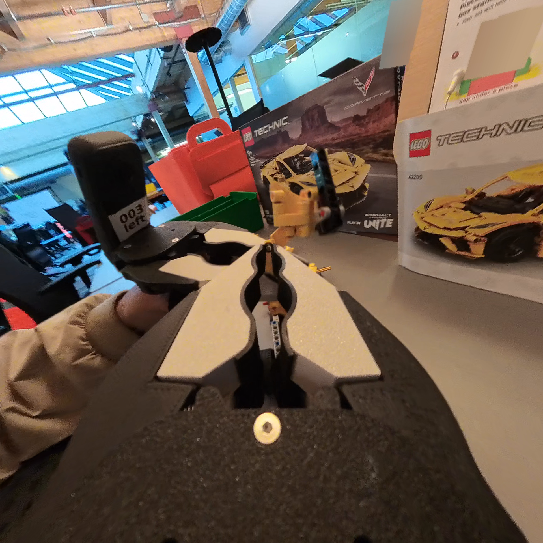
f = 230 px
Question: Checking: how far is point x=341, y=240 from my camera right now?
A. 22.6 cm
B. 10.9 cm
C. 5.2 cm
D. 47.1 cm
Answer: D

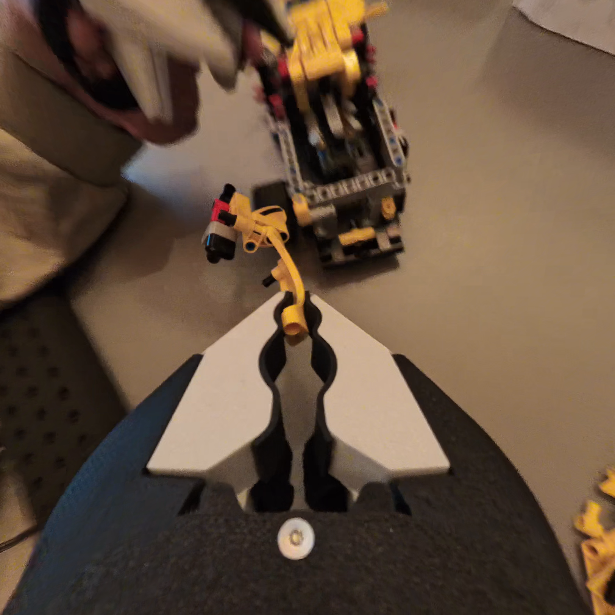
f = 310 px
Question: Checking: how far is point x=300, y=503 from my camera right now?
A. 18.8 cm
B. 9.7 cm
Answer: A

